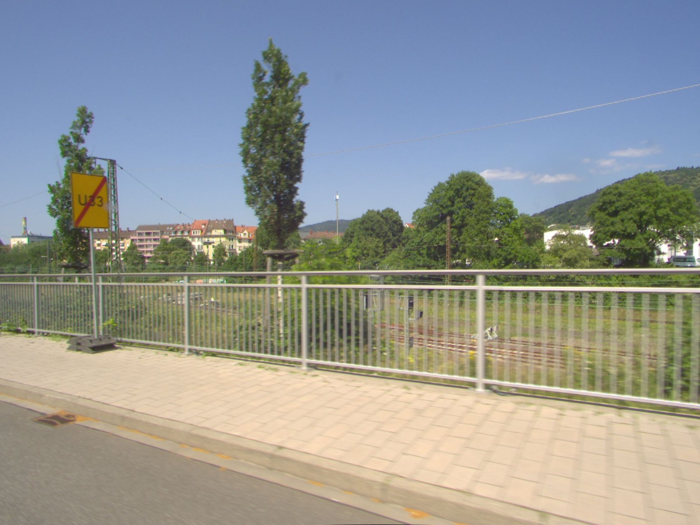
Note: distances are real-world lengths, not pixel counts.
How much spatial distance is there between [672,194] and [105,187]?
79.1 meters

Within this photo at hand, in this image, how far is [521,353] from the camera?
38825 millimetres

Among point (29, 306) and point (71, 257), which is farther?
point (71, 257)

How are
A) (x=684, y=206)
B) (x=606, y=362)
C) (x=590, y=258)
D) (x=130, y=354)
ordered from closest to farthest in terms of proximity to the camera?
1. (x=130, y=354)
2. (x=606, y=362)
3. (x=684, y=206)
4. (x=590, y=258)

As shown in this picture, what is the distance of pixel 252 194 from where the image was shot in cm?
817

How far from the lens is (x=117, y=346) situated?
8.12 metres

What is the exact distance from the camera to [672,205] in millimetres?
63459

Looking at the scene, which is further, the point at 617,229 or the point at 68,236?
the point at 617,229

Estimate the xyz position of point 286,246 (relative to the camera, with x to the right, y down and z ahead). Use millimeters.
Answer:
(-1202, -281, 8310)

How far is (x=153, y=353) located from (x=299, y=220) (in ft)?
10.7

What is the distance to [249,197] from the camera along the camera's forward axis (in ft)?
26.6

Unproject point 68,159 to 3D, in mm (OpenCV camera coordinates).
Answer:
(-7331, -2576, 11765)

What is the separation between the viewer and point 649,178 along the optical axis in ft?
221

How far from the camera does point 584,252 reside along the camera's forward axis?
236 feet

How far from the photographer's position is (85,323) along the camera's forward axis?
906 centimetres

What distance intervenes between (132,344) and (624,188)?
260 ft

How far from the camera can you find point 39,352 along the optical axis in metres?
7.65

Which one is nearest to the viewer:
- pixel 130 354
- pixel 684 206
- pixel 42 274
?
pixel 130 354

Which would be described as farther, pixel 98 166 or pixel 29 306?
pixel 98 166

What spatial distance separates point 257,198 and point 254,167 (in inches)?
21.4

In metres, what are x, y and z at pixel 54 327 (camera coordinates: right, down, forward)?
(-6.31, 1.33, 9.61)

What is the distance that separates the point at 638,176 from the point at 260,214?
3148 inches

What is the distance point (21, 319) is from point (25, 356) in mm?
3676
